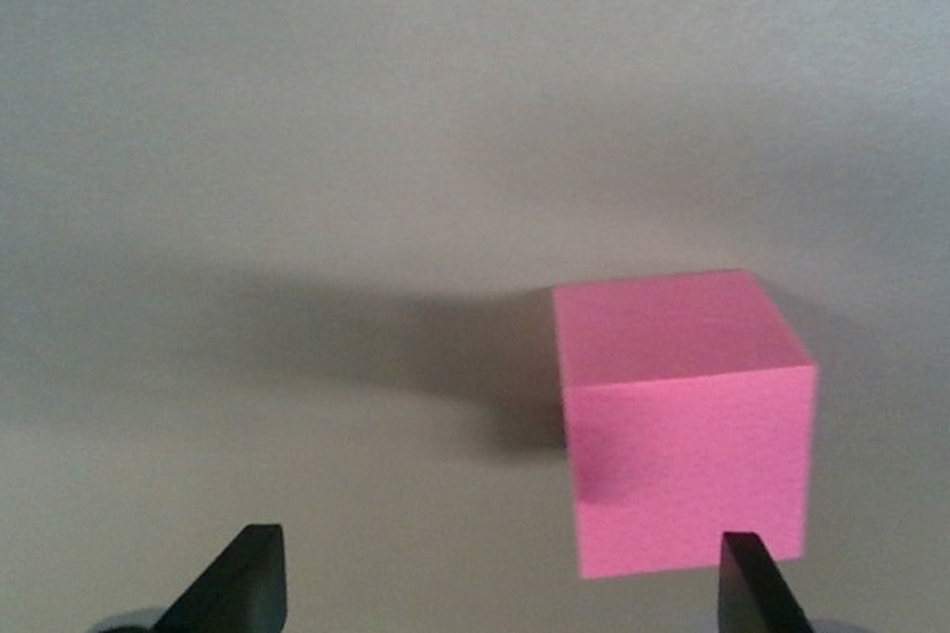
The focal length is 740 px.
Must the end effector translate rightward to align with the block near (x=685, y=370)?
yep
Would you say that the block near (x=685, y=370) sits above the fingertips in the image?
yep
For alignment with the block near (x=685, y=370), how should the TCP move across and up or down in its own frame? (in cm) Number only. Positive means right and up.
[4.2, 4.2]
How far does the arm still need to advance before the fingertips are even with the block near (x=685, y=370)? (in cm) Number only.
1.4
